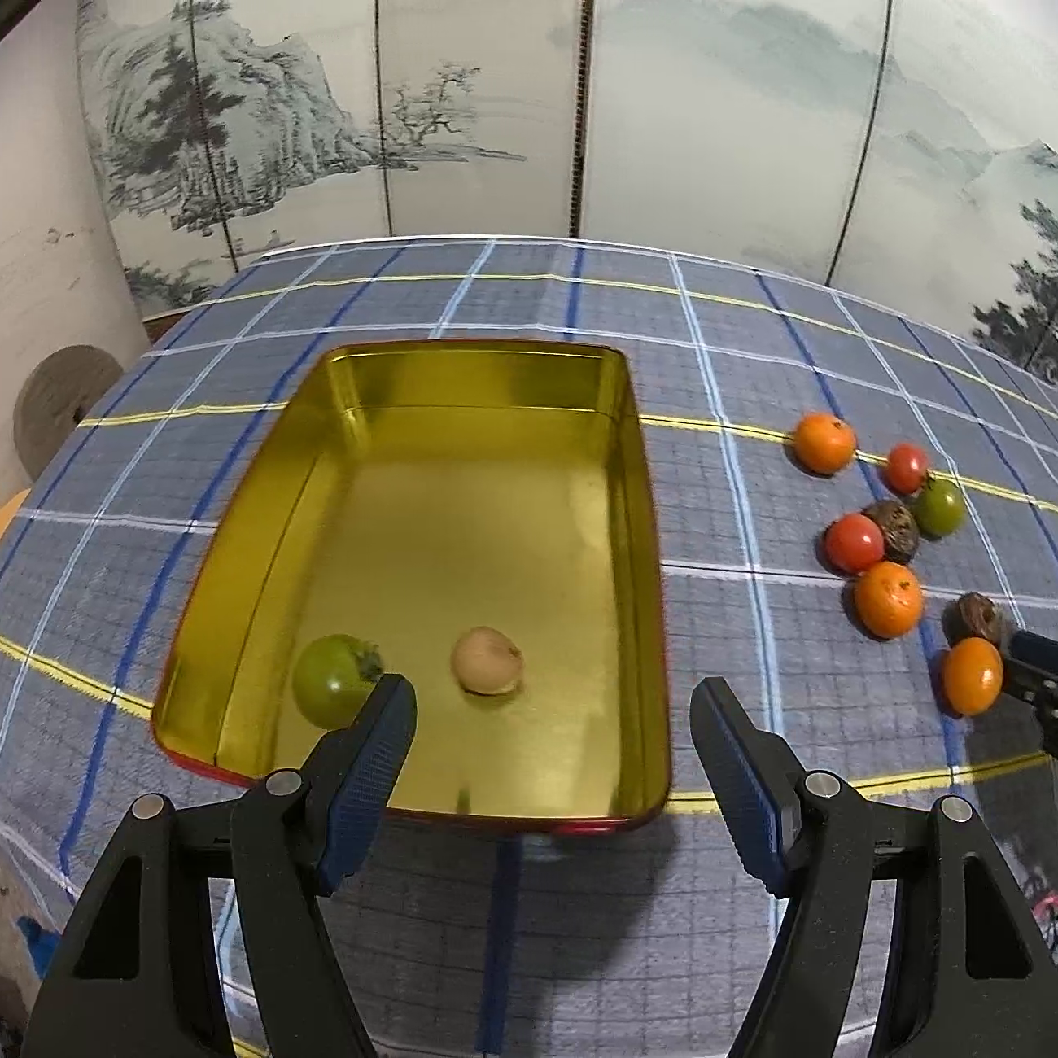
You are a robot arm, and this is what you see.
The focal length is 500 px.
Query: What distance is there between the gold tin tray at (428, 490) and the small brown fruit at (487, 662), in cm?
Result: 11.5 centimetres
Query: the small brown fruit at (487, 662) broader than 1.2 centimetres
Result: yes
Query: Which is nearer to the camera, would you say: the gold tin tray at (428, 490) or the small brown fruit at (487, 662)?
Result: the small brown fruit
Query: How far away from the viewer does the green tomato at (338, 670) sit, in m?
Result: 0.158 metres
